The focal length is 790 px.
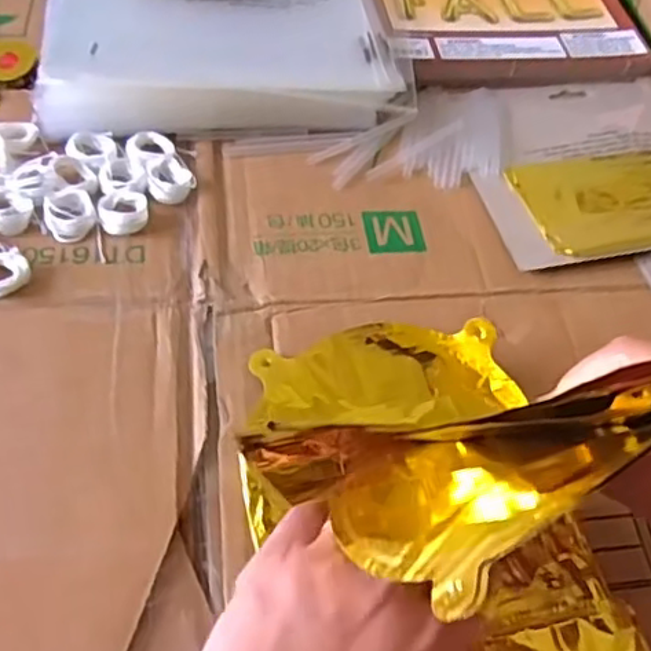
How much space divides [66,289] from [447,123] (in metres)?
0.262

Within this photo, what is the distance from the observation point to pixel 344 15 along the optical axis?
543 millimetres

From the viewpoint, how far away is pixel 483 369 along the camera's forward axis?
38.1 centimetres

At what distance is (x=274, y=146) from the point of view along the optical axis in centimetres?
49.2

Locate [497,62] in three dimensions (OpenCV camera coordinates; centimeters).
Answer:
(11.9, -18.1, 53.7)

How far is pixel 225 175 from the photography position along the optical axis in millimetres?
476

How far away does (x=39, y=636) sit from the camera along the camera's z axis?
0.314 m

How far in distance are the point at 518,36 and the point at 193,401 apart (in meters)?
0.362

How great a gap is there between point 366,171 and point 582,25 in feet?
0.730

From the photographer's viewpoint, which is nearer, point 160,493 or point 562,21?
point 160,493

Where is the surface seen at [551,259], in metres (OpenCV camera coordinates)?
(0.127, -0.037, 0.441)

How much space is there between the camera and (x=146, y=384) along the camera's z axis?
38.6 cm

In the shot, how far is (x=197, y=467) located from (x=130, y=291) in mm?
108

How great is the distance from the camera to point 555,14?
1.893 ft

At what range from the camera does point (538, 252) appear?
0.444 m

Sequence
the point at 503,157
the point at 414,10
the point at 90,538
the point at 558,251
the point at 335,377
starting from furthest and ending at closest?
the point at 414,10 > the point at 503,157 > the point at 558,251 > the point at 335,377 > the point at 90,538

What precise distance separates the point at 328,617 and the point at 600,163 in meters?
0.352

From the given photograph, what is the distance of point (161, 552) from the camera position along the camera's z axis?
0.339 m

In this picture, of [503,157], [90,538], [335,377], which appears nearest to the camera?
[90,538]

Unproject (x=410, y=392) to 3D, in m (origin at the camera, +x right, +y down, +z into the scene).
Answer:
(0.042, 0.033, 0.387)

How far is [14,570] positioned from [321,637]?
149 millimetres

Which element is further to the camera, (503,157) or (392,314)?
(503,157)

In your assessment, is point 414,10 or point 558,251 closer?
point 558,251
